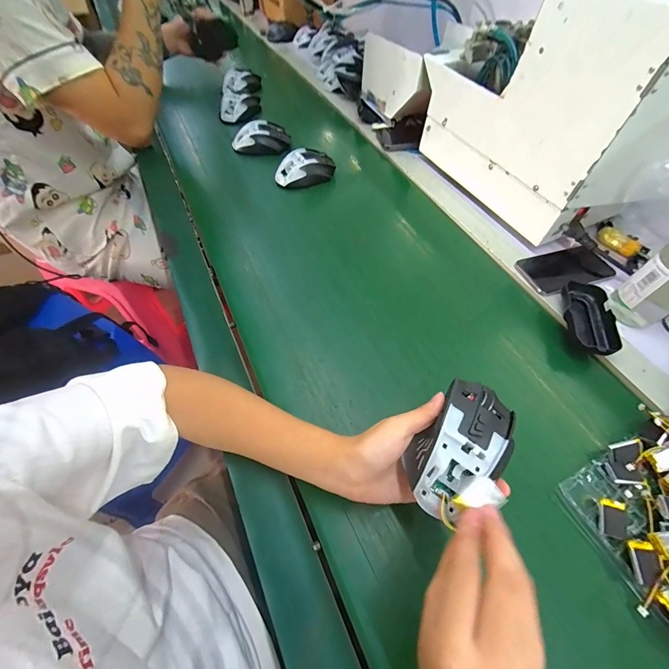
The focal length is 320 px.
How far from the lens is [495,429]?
25.6 centimetres

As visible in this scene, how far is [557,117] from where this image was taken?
1.365 ft

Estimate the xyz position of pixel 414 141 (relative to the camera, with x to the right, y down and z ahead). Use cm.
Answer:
(17.4, -41.7, 69.5)

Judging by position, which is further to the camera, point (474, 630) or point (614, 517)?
point (614, 517)

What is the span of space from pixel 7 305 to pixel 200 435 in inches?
25.78

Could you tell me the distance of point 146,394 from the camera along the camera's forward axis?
0.941 feet

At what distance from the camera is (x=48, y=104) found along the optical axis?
566 millimetres

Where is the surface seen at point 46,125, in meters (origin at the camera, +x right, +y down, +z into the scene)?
(-0.555, -0.403, 0.619)

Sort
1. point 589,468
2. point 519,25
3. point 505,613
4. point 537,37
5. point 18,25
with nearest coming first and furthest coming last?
point 505,613
point 589,468
point 537,37
point 18,25
point 519,25

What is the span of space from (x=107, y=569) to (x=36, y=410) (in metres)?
0.171

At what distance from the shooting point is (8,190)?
25.32 inches

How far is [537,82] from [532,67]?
19 millimetres

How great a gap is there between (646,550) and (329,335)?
2.550 feet

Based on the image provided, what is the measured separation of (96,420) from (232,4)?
1.771 metres

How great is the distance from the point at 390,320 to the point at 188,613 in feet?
2.462

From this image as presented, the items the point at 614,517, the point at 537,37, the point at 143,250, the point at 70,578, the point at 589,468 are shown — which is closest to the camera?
the point at 70,578

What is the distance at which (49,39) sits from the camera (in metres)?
0.482

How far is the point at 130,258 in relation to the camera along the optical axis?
777 mm

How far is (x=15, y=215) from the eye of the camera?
67.2cm

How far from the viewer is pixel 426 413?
26.9 centimetres

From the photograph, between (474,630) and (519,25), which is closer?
(474,630)

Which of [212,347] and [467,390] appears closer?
[467,390]

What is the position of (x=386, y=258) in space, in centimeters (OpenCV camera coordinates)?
(14.0, -20.5, 86.7)
